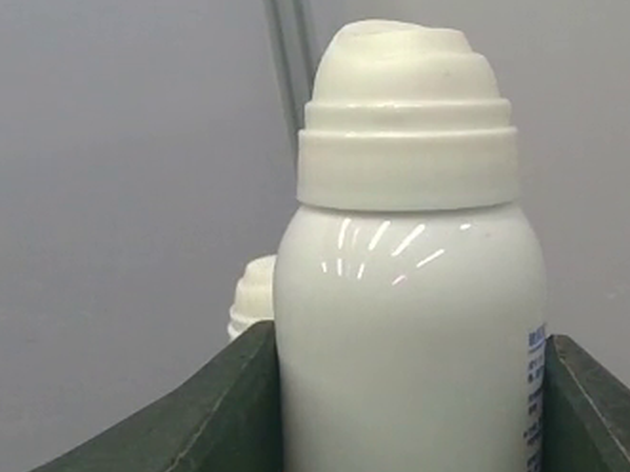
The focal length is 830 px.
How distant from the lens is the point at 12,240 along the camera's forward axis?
629 mm

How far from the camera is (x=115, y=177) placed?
2.197 feet

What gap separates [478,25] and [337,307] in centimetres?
53.1

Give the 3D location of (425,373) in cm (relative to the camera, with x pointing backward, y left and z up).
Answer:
(-11.1, -1.5, -1.9)

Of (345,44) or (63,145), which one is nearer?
(345,44)

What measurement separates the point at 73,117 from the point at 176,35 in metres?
0.109

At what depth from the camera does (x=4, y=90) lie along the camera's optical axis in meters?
0.616

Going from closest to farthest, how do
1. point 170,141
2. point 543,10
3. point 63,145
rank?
point 543,10
point 63,145
point 170,141

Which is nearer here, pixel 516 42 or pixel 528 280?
pixel 528 280

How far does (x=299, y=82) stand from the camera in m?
0.745

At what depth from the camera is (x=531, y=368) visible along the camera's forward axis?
0.390ft

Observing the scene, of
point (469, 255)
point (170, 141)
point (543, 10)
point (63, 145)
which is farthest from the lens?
point (170, 141)

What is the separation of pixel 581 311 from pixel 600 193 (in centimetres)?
9.7

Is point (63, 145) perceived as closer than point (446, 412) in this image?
No

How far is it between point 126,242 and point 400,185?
0.590 m

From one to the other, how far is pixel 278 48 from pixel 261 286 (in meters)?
0.575

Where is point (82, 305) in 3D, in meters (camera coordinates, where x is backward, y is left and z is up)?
(-0.664, 0.176, -0.054)

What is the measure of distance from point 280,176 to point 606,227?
0.312m

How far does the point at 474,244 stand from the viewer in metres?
0.111

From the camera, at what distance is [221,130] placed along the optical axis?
2.366 feet

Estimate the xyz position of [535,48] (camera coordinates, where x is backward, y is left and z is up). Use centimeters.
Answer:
(-57.2, -15.8, 13.3)

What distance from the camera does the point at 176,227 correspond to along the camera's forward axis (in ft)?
2.314

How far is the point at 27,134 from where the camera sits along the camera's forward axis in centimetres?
62.8
